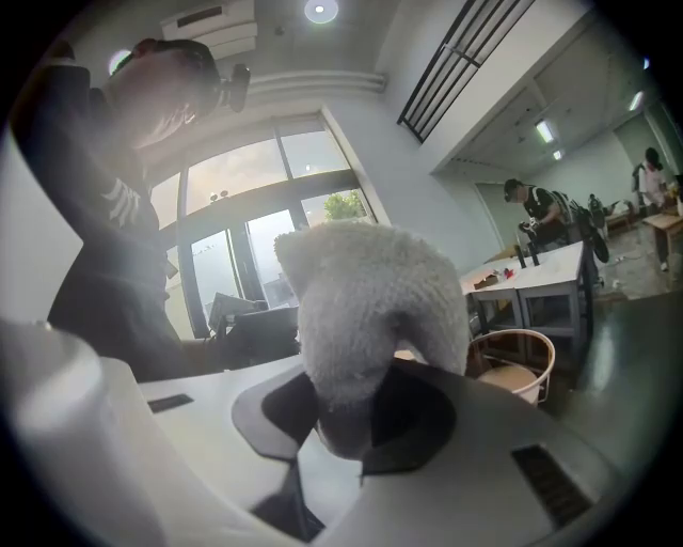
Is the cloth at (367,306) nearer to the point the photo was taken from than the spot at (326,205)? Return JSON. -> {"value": true}
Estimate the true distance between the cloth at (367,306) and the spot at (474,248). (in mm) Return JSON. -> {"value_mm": 2897}
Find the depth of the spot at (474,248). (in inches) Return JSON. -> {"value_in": 83.1}
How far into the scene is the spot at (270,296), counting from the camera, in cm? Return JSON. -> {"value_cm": 175.1}
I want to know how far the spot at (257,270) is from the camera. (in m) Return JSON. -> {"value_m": 1.772}
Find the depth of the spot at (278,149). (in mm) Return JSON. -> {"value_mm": 2070}
